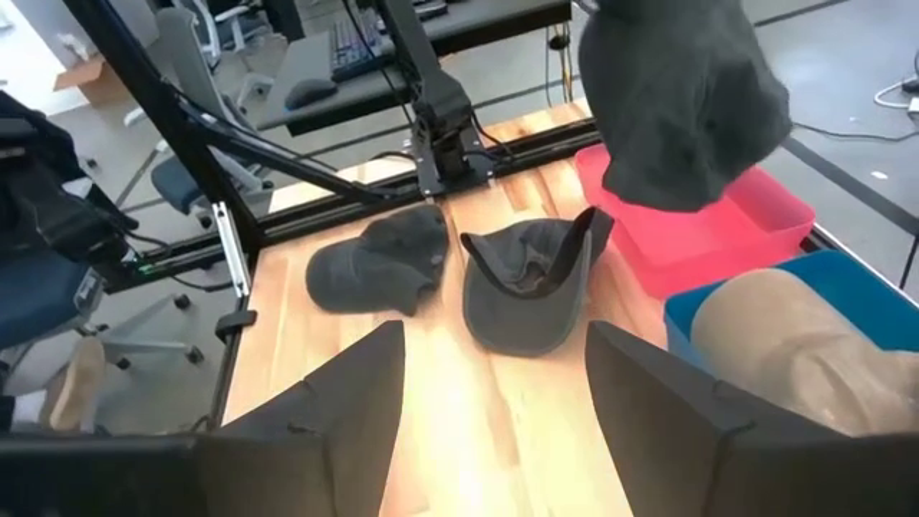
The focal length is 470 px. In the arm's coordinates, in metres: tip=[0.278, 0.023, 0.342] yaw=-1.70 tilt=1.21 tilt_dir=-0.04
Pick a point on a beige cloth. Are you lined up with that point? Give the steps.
Beige cloth: at (783, 346)
Going straight down, the gripper lands: below the picture
Error right in the picture ~ 0.210 m
Error up in the picture ~ 0.180 m
Picture right, in the arm's axes = (cos(yaw), sin(yaw)) = (cos(-1.70), sin(-1.70)) = (-0.129, -0.992)
Picture up, in the arm's axes = (-sin(yaw), cos(yaw)) = (0.992, -0.129)
Move = error right * picture right + error up * picture up = 0.210 * (-0.129, -0.992) + 0.180 * (0.992, -0.129) = (0.151, -0.232) m
Goal = tip + move = (0.278, 0.023) + (0.151, -0.232) = (0.429, -0.209) m
Length of the move = sqrt(0.151**2 + (-0.232)**2) = 0.277 m
Lined up (within 0.02 m)? 0.277 >= 0.02, so no
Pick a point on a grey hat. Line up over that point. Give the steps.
Grey hat: at (687, 95)
Going straight down, the gripper lands: below the picture
Error right in the picture ~ 0.164 m
Error up in the picture ~ 0.316 m
Picture right, in the arm's axes = (cos(yaw), sin(yaw)) = (cos(-1.70), sin(-1.70)) = (-0.129, -0.992)
Picture up, in the arm's axes = (-sin(yaw), cos(yaw)) = (0.992, -0.129)
Move = error right * picture right + error up * picture up = 0.164 * (-0.129, -0.992) + 0.316 * (0.992, -0.129) = (0.292, -0.203) m
Goal = tip + move = (0.278, 0.023) + (0.292, -0.203) = (0.570, -0.180) m
Length of the move = sqrt(0.292**2 + (-0.203)**2) = 0.356 m
Lined up before moving (within 0.02 m)? 0.356 >= 0.02, so no
